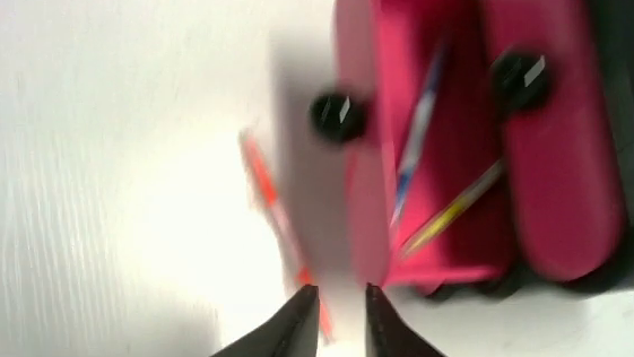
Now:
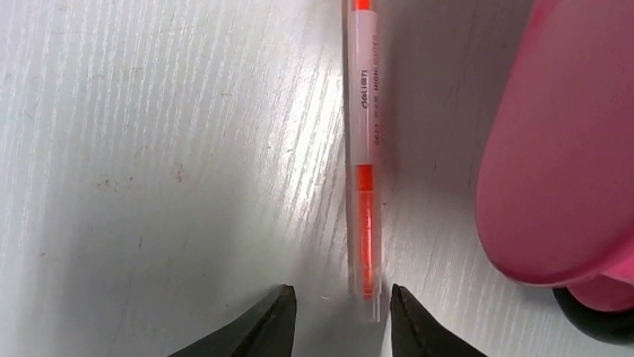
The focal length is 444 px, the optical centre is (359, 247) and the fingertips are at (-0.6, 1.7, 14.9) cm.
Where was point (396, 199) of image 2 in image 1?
[322, 279]
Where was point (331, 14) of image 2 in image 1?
[260, 207]
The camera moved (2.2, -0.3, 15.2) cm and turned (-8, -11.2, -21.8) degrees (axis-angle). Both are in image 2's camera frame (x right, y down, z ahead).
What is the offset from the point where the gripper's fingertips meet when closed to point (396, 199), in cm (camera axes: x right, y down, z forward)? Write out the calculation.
Same point in image 1: (322, 279)
Lens distortion: small
Corrected for the turn = (322, 279) rotated by (8, 11.2, 21.8) degrees = (410, 219)
Shift in y = 219 - 199 = 20 px
Pixels from centre = 219 - 247 = -28 px
Depth = (focal length · move down - pixels from centre · move ahead) / shift = (444 · (-0.3) - (-28) · 15.2) / 20 = (-133.2 - (-425.6)) / 20 = 292.4 / 20 = 14.6 cm
Right of the camera = (x - centre x) · depth / focal length = (396 - 359) · 14.6 / 444 = 1.2 cm
Down from the camera = (y - centre y) · depth / focal length = (199 - 247) · 14.6 / 444 = -1.6 cm
From the fingertips = (right, down, depth) - fingertips = (1.2, -1.6, 14.6) - (-0.6, 1.7, 14.9) = (1.8, -3.3, -0.3) cm
Is that point where the fingertips would close? no
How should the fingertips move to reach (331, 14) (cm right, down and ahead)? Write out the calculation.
Same point in image 1: (260, 207)
Lens distortion: small
Corrected for the turn = (260, 207) rotated by (8, 11.2, 21.8) degrees = (379, 128)
Shift in y = 128 - 14 = 114 px
Pixels from centre = 128 - 247 = -119 px
Depth = (focal length · move down - pixels from centre · move ahead) / shift = (444 · (-0.3) - (-119) · 15.2) / 114 = (-133.2 - (-1808.8)) / 114 = 1675.6 / 114 = 14.7 cm
Right of the camera = (x - centre x) · depth / focal length = (331 - 359) · 14.7 / 444 = -0.9 cm
Down from the camera = (y - centre y) · depth / focal length = (14 - 247) · 14.7 / 444 = -7.7 cm
From the fingertips = (right, down, depth) - fingertips = (-0.9, -7.7, 14.7) - (-0.6, 1.7, 14.9) = (-0.3, -9.4, -0.2) cm
Is that point where the fingertips would close? no
